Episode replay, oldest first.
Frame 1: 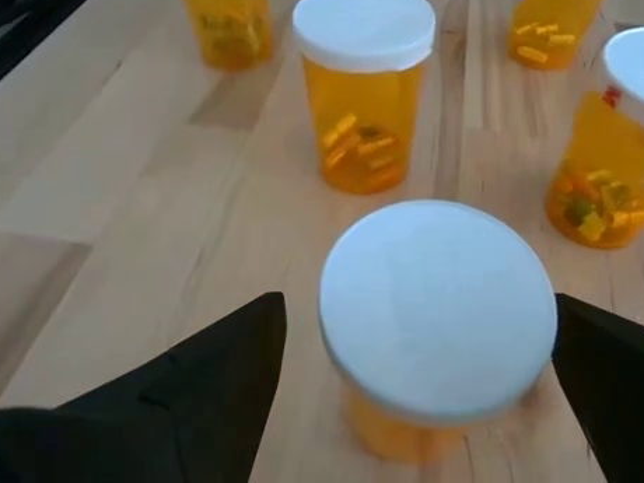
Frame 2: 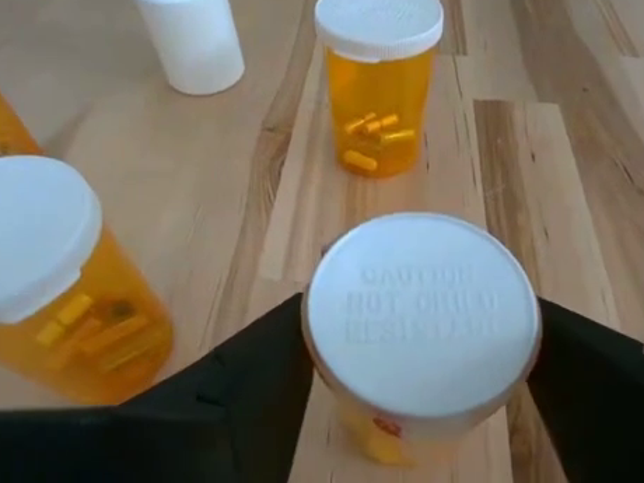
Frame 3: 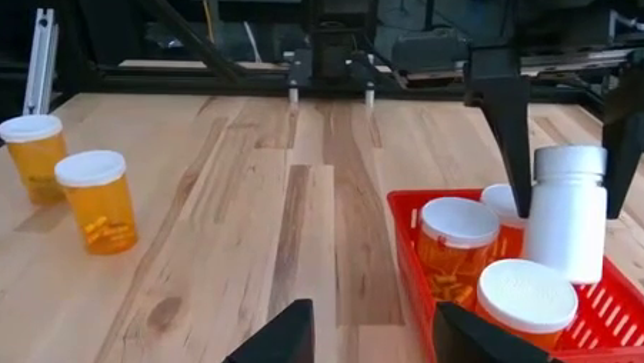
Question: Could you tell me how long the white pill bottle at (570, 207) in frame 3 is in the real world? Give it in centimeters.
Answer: 6.4

